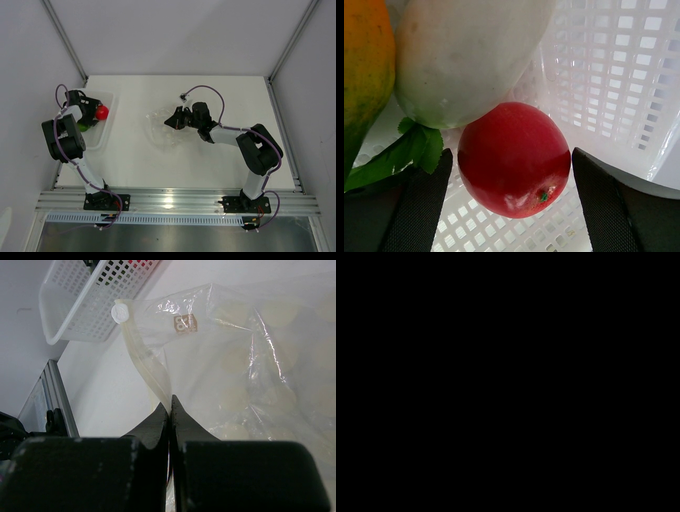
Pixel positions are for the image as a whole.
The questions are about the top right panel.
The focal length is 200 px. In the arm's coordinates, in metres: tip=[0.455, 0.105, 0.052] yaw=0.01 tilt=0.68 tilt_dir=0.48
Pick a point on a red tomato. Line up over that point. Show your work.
Red tomato: pixel (513, 157)
Where the gripper would land: (509, 150)
Gap right in the image ≈ -0.015 m
Gap up in the image ≈ 0.020 m, ignoring height (the point only appears below the landing spot because of the viewpoint)
Image right, in the arm's axes = (cos(yaw), sin(yaw)) = (cos(0.01), sin(0.01)) = (1.000, 0.010)
Image up, in the arm's axes = (-sin(yaw), cos(yaw)) = (-0.010, 1.000)
Move = gap right · image right + gap up · image up = -0.015 · (1.000, 0.010) + 0.020 · (-0.010, 1.000) = (-0.015, 0.020) m
Target = tip + move = (0.455, 0.105) + (-0.015, 0.020) = (0.440, 0.125) m
Distance to move = √((-0.015)² + 0.020²) = 0.025 m
Lined up to begin with (within 0.02 m)? 0.025 ≥ 0.02, so no
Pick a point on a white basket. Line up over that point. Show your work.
White basket: pixel (617, 63)
Where the gripper would land: (509, 150)
Gap right in the image ≈ 0.067 m
Gap up in the image ≈ 0.058 m
Image right, in the arm's axes = (cos(yaw), sin(yaw)) = (cos(0.01), sin(0.01)) = (1.000, 0.010)
Image up, in the arm's axes = (-sin(yaw), cos(yaw)) = (-0.010, 1.000)
Move = gap right · image right + gap up · image up = 0.067 · (1.000, 0.010) + 0.058 · (-0.010, 1.000) = (0.066, 0.059) m
Target = tip + move = (0.455, 0.105) + (0.066, 0.059) = (0.521, 0.164) m
Distance to move = √(0.066² + 0.059²) = 0.089 m
Lined up to begin with (within 0.02 m)? 0.089 ≥ 0.02, so no
